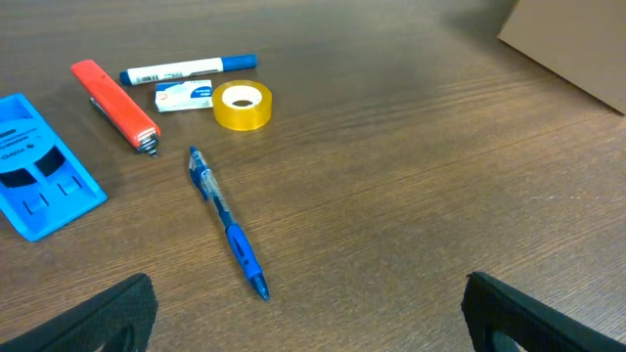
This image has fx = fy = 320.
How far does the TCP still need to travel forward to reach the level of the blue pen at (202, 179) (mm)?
That'd be 153 mm.
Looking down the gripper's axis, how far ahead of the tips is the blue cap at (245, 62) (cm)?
Roughly 29.9 cm.
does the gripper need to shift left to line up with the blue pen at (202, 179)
Yep.
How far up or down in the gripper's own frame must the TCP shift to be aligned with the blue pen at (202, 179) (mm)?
It's 40 mm down in the gripper's frame.
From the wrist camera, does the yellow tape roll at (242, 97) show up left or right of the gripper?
The answer is left.
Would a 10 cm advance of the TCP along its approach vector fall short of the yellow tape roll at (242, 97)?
Yep.
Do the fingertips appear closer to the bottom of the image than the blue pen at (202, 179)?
Yep.
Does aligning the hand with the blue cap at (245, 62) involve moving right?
Nope.
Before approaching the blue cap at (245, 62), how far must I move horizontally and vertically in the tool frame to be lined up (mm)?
Move 76 mm left and 32 mm up.
